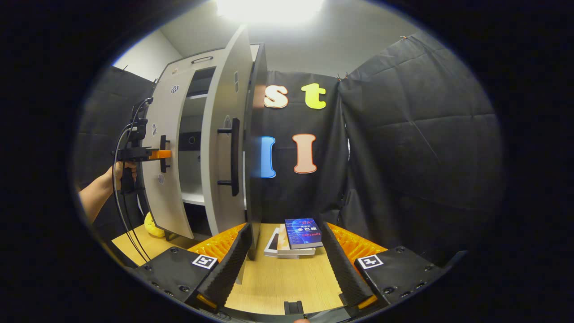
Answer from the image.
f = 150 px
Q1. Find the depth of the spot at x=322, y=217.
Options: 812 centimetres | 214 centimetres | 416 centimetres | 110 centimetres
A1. 110 centimetres

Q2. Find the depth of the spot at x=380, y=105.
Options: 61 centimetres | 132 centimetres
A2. 61 centimetres

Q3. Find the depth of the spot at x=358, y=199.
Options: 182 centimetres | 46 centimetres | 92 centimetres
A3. 92 centimetres

